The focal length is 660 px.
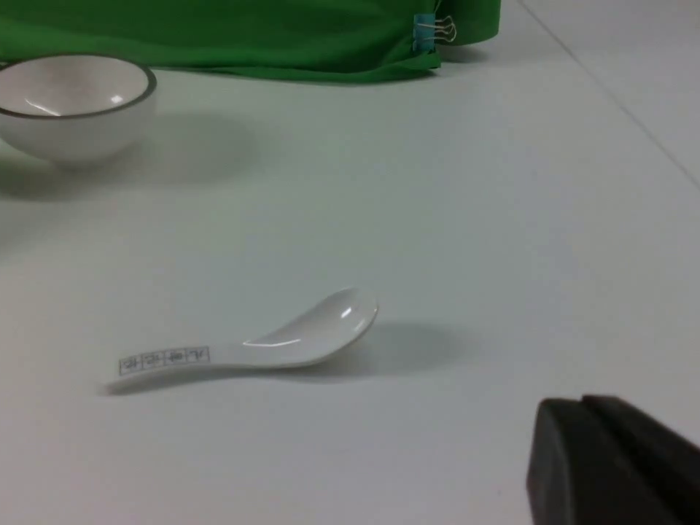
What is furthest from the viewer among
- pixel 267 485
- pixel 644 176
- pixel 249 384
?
pixel 644 176

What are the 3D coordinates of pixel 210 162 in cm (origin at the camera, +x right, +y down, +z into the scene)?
(-10.2, -7.3, 48.5)

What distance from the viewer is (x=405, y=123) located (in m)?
0.564

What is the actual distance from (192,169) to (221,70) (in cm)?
18.8

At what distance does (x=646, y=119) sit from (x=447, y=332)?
368 mm

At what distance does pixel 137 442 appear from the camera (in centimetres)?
28.2

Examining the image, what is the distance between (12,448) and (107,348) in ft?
0.212

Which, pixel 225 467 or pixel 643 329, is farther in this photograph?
pixel 643 329

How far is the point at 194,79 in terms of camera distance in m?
0.609

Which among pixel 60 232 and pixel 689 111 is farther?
pixel 689 111

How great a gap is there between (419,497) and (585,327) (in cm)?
15.0

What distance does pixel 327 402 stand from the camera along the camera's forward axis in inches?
12.12

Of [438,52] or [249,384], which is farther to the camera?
[438,52]

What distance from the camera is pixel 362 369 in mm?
326

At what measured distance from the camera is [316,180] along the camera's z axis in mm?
475

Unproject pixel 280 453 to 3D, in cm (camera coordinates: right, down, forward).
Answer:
(-3.0, 8.2, 28.3)

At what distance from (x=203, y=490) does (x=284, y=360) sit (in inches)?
2.91

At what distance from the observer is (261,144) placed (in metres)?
0.515

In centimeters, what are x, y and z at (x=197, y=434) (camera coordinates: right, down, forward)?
(-6.7, 7.5, 28.7)

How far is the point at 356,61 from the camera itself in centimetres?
63.6

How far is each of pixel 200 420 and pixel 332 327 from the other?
0.247 feet

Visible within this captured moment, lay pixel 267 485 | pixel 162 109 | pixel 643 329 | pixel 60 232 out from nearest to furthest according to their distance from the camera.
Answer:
pixel 267 485
pixel 643 329
pixel 60 232
pixel 162 109

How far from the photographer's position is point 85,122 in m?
0.406
